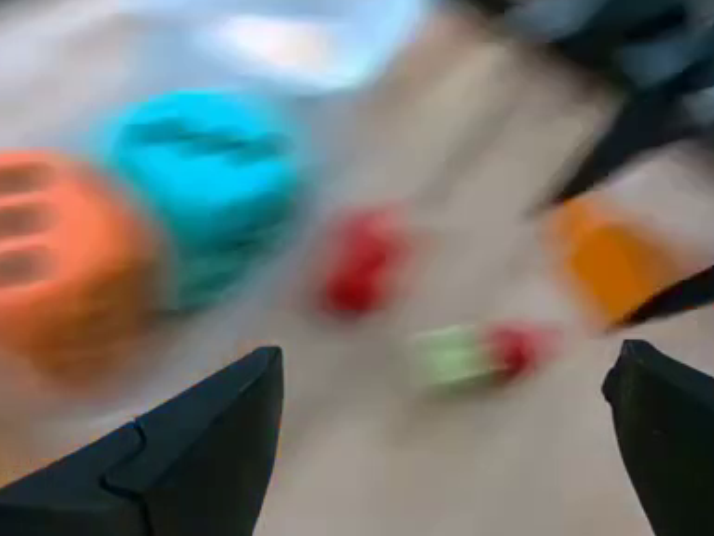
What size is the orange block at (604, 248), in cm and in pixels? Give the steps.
Physical size ≈ 5.3 cm
Edge pixels: (570, 201), (643, 301)
Size in pixels = sqrt((643 - 570)^2 + (301 - 201)^2) = 124 px
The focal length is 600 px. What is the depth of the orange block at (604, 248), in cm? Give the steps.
Distance = focal length * physical size / size in pixels = 600 * 5.3 / 124 = 25.6 cm
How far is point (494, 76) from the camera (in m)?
0.546
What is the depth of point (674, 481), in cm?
8.5
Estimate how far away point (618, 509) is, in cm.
32.7
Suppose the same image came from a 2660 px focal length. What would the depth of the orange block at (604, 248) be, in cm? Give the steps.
Distance = focal length * physical size / size in pixels = 2660 * 5.3 / 124 = 113.7 cm
